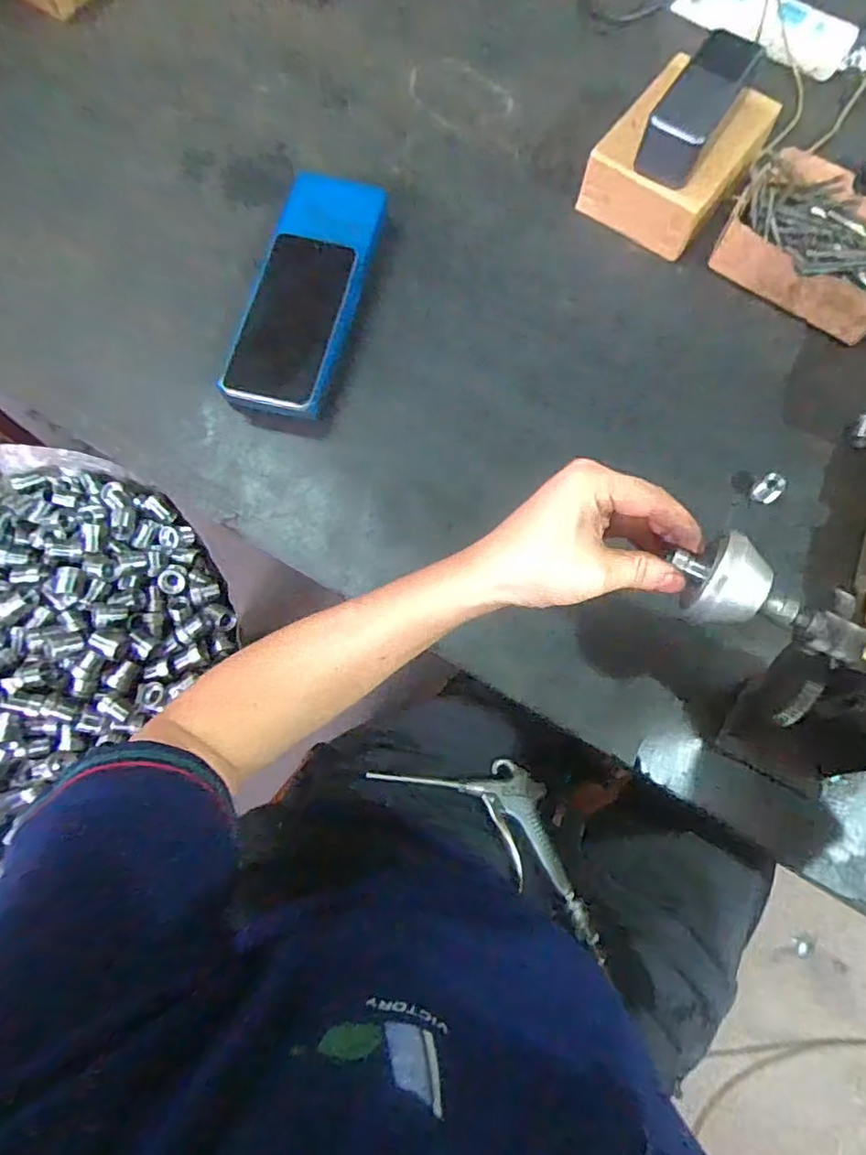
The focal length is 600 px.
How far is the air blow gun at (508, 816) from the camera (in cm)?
55.6
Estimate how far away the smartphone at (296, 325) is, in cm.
51.0
